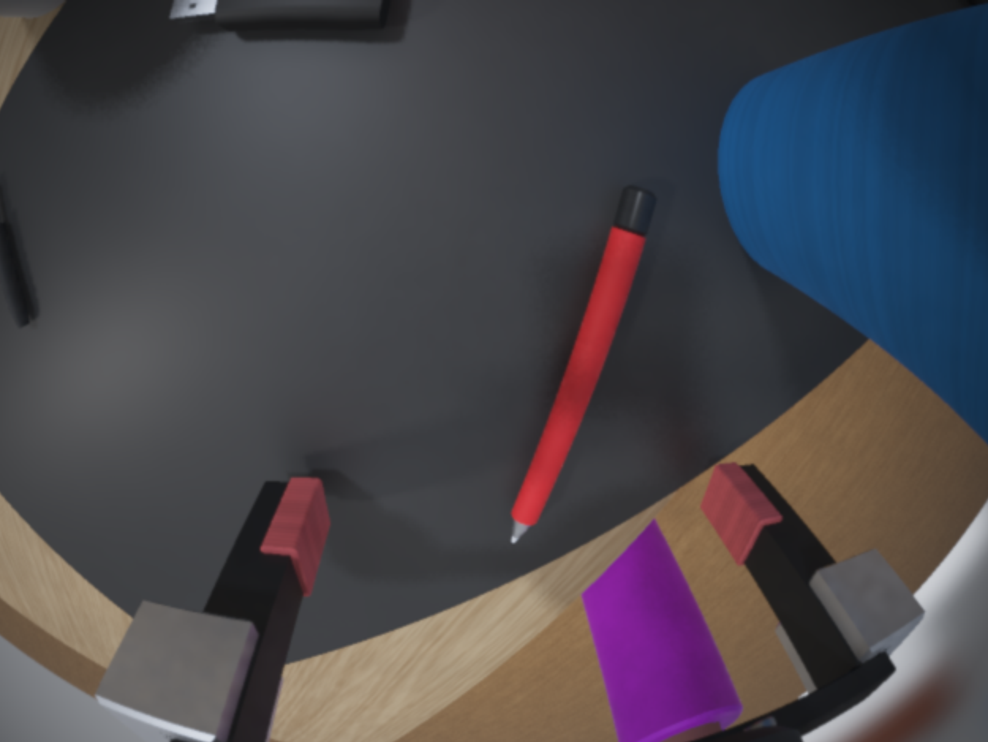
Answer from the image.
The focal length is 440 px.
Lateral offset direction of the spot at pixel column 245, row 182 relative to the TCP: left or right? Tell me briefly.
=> From what I can see, left.
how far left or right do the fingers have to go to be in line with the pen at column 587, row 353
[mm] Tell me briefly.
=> Probably 8 mm right.
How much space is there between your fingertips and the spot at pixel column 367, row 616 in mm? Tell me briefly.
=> Approximately 82 mm.
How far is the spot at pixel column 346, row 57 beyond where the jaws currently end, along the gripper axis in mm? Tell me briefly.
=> About 6 mm.
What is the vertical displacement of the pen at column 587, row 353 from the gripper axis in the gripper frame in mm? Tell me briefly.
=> A correction of 41 mm up.
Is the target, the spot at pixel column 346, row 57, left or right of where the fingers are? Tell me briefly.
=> Left.
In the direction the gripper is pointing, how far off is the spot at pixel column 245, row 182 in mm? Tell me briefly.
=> Close to 7 mm.
